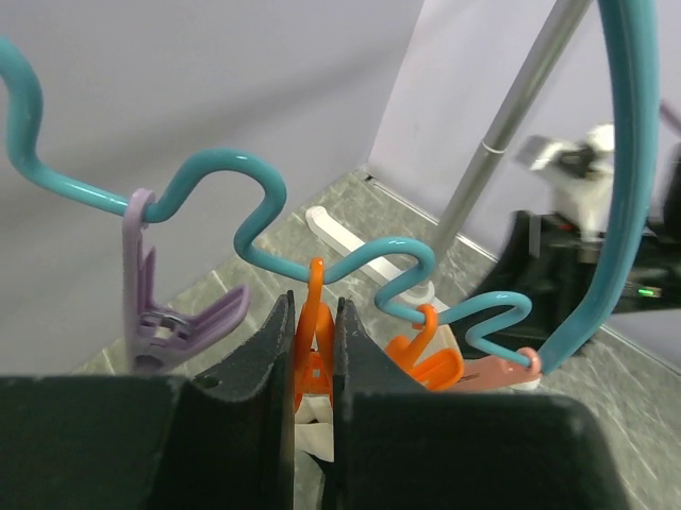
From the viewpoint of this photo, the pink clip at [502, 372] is 22 cm away.
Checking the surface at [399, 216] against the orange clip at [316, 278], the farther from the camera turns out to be the surface at [399, 216].
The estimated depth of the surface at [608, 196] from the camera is 28 cm.
